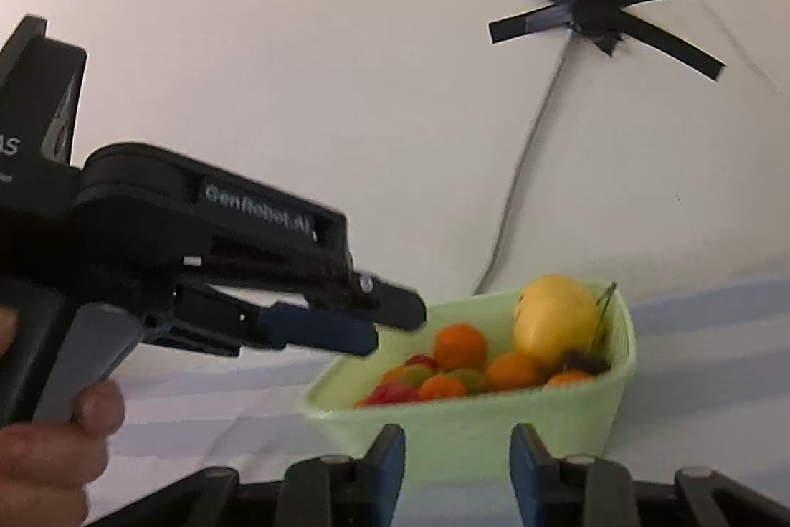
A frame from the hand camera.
Tell me if the big yellow fruit at (557, 311) is wider than 0.03 m. Write 1 for yes and 0 for no.
1
How far are the green basket at (457, 440) and the big yellow fruit at (557, 311) from each other (m)? Just the number.
0.110
Find the depth of the big yellow fruit at (557, 311). Answer in m. Just the number.
0.311
How far away does the green basket sit from the point where this was shot (m)? Just the number.
0.241
